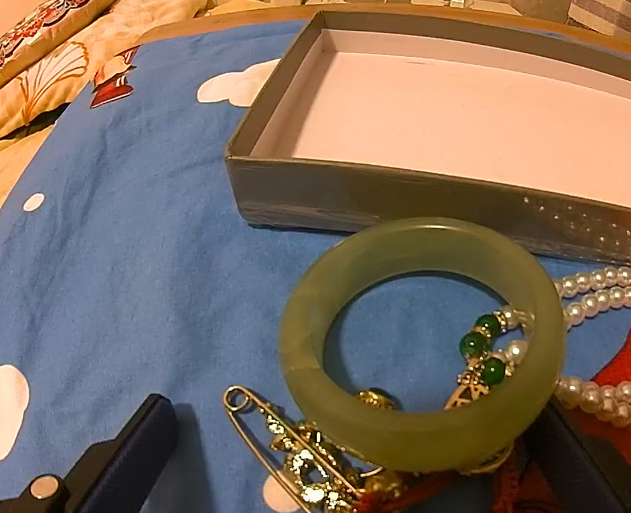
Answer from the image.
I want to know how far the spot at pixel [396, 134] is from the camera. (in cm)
18.9
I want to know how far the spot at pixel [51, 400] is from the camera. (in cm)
11.5
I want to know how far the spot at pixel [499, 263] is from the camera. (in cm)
11.3
